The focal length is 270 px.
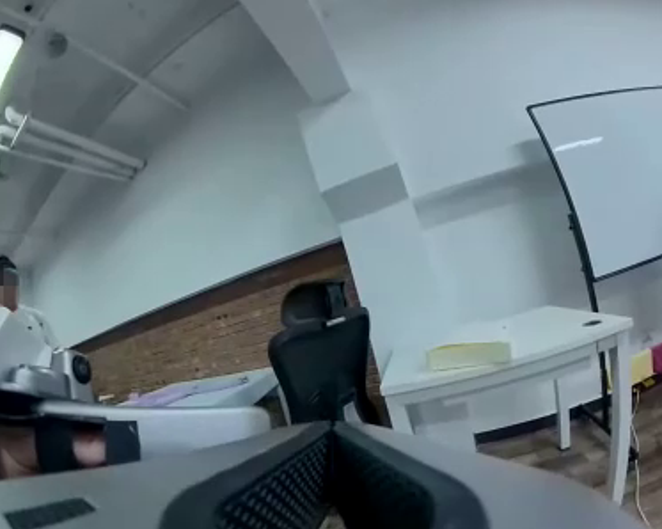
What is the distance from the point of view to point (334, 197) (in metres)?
1.337

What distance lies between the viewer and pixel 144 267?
204.1 centimetres

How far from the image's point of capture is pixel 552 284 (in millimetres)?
1180

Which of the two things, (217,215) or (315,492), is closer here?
(315,492)

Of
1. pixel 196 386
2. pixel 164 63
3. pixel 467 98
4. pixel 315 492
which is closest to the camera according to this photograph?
pixel 315 492

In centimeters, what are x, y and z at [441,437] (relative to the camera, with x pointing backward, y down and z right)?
(-110.7, 84.8, 54.3)

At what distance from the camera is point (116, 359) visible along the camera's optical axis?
2.377 m

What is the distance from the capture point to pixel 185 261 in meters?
1.871

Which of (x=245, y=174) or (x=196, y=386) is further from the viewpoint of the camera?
(x=245, y=174)

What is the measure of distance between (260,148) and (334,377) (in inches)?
59.21

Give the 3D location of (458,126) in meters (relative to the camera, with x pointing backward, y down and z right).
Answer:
(-1.283, -0.747, 0.676)

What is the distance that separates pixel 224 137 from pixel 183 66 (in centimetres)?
73.4

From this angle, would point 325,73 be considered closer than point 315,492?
No

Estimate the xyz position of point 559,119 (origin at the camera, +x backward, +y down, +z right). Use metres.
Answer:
(-0.969, -0.715, 1.080)

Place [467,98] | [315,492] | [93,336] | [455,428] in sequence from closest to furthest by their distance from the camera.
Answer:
[315,492], [455,428], [467,98], [93,336]

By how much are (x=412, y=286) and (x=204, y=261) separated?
1.402 m

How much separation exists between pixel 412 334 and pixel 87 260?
11.011 ft

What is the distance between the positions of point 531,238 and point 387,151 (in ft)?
2.929

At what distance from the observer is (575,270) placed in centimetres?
113.5

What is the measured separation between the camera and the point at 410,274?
50.74 inches

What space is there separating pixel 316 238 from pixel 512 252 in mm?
1085

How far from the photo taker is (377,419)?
1073 millimetres

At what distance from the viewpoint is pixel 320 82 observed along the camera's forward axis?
121.4cm
